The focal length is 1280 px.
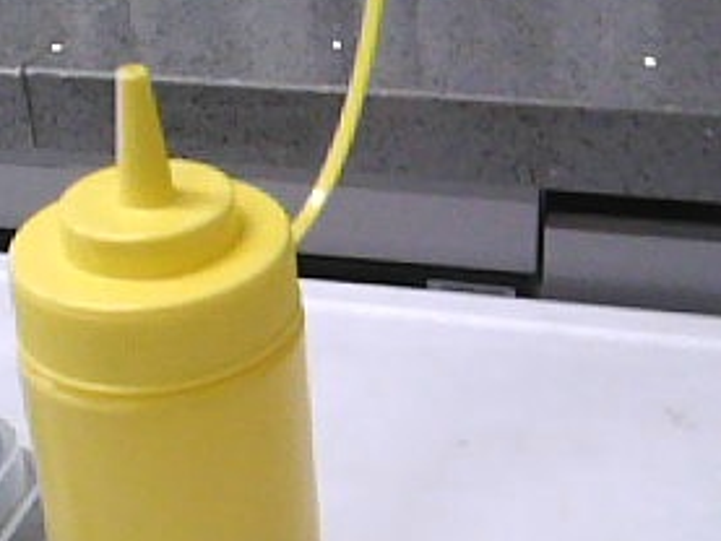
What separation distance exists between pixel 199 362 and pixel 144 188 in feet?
0.124

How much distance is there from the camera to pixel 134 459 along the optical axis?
0.275 m

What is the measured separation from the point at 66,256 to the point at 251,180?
0.961 ft

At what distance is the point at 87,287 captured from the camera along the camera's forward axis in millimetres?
259

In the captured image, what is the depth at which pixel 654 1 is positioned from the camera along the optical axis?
59.6 centimetres

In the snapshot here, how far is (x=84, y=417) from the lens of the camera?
0.887 ft

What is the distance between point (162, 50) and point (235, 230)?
0.307 metres

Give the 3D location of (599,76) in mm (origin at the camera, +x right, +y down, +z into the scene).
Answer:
(97, -78, 515)

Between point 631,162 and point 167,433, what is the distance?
0.917 ft

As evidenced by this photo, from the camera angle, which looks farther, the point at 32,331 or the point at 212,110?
the point at 212,110

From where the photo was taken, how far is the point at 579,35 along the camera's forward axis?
55.7 cm

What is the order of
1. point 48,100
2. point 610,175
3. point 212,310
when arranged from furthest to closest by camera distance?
point 48,100, point 610,175, point 212,310

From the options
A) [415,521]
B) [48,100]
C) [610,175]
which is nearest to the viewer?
[415,521]

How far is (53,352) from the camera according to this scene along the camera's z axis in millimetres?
264

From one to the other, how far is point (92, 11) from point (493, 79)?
21.0 centimetres

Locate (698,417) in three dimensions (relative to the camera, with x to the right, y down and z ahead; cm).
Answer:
(12.3, 5.3, 47.8)

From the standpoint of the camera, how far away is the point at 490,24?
574mm

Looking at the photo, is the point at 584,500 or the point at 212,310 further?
the point at 584,500

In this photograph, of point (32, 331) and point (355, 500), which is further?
point (355, 500)

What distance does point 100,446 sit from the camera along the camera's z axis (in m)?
0.274

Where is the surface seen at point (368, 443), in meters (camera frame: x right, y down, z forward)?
(0.003, 0.062, 0.473)

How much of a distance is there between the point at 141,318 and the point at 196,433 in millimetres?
32

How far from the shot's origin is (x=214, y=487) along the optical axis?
28.4cm
